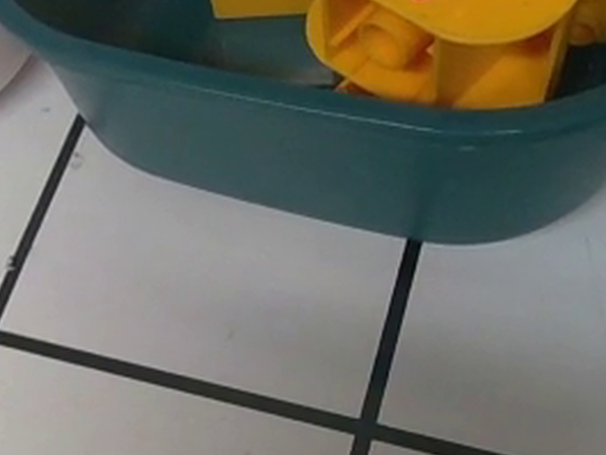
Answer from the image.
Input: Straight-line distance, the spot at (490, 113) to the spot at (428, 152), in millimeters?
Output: It's about 14 mm.
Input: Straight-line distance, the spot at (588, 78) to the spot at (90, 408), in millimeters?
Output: It's about 150 mm.
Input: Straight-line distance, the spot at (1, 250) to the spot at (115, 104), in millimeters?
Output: It's about 63 mm.
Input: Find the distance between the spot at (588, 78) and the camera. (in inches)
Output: Roughly 9.6 in from the viewpoint.
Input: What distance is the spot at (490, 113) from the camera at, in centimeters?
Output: About 16.6 cm.
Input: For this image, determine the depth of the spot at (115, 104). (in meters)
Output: Depth: 0.202 m.
